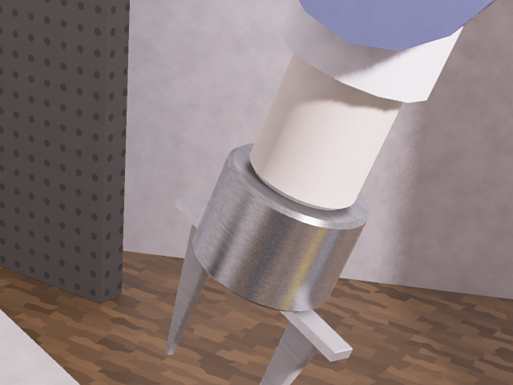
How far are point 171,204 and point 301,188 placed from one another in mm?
2435

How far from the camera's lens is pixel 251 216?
0.50m

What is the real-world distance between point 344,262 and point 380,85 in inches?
3.90

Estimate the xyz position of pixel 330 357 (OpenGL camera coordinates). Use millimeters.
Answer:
(34, -76, -511)

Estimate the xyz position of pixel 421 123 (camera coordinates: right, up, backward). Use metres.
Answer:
(0.408, 0.170, -2.749)

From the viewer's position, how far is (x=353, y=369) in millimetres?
2478

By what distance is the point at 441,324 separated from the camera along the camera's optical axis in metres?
2.71

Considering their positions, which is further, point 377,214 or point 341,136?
point 377,214

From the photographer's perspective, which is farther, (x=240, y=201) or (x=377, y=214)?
(x=377, y=214)

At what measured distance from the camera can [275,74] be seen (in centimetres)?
276.1

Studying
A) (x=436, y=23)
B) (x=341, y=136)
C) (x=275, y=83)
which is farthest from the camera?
(x=275, y=83)

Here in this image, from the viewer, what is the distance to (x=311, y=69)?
1.588ft

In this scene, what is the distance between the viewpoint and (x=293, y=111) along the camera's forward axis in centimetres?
49.2

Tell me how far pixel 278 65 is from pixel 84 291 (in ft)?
2.40

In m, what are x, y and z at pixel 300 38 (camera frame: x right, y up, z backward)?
(0.019, 0.066, -0.476)

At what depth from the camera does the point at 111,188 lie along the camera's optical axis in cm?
260.3

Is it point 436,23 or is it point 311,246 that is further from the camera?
point 311,246

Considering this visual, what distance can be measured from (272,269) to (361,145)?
0.07 meters

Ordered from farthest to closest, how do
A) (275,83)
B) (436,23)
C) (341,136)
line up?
(275,83) → (341,136) → (436,23)

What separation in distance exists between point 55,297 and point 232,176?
225.9 cm

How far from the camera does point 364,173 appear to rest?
0.51m

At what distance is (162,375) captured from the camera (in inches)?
94.30

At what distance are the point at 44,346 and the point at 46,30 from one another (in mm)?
716
